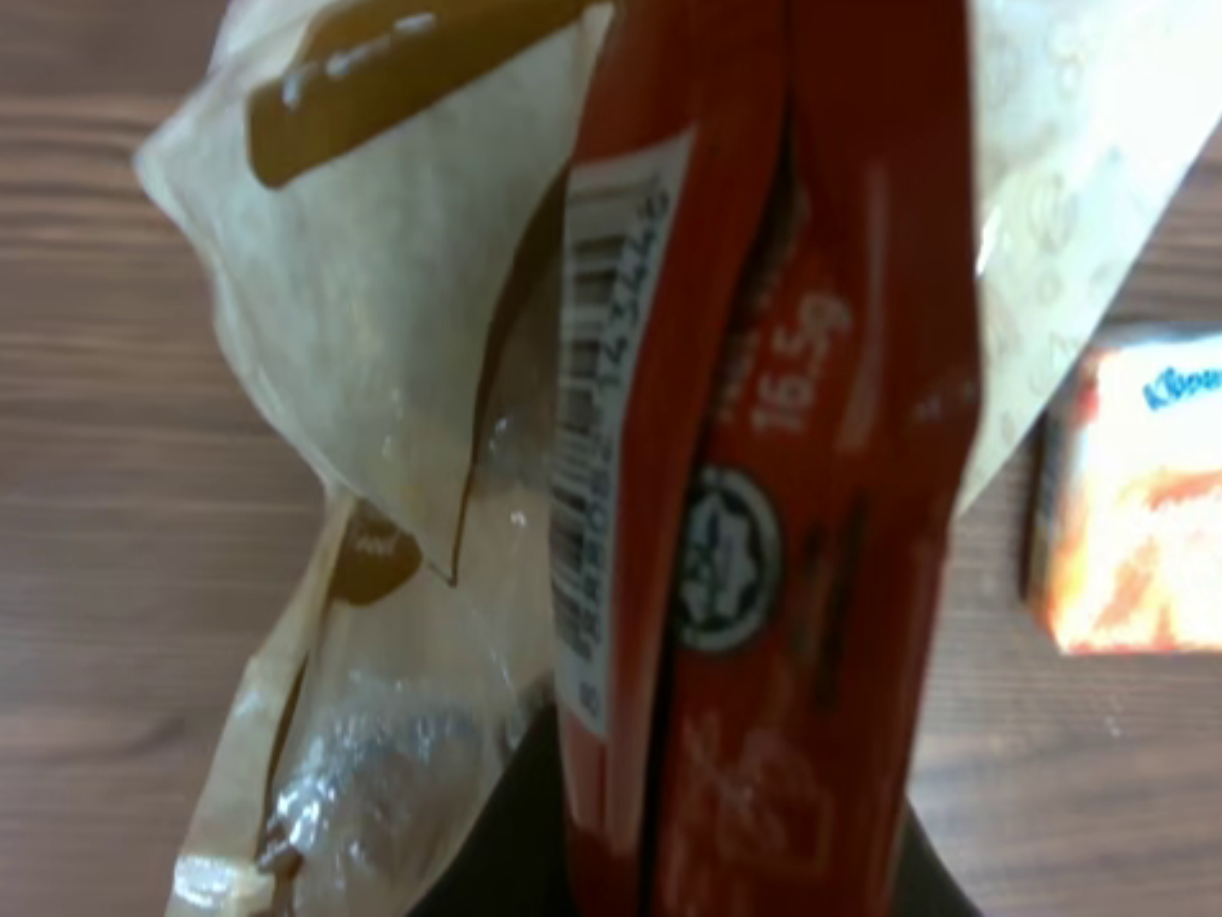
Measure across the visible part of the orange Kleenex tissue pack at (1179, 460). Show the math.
Actual size ≈ 7.6 cm
Edge pixels: (1156, 652), (1196, 331)
Size in pixels = √((1196 − 1156)² + (652 − 331)²) = 323 px
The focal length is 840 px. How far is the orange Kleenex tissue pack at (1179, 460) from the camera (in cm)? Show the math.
Distance from the camera = focal length × actual size / size in pixels = 840 × 7.6 / 323 = 19.8 cm
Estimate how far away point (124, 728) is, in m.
0.23
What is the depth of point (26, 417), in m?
0.21
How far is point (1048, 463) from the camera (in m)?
0.20
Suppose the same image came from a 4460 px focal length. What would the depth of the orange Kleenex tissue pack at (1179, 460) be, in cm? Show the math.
Distance from the camera = focal length × actual size / size in pixels = 4460 × 7.6 / 323 = 104.9 cm
